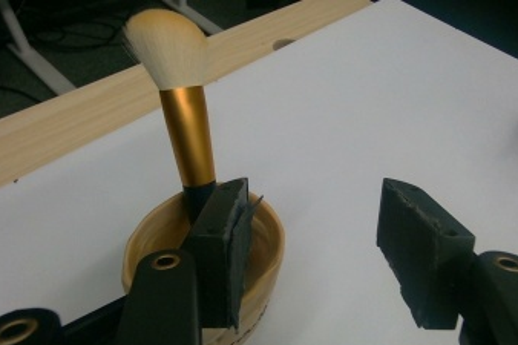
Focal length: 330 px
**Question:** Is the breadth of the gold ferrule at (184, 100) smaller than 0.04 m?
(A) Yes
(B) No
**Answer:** (A)

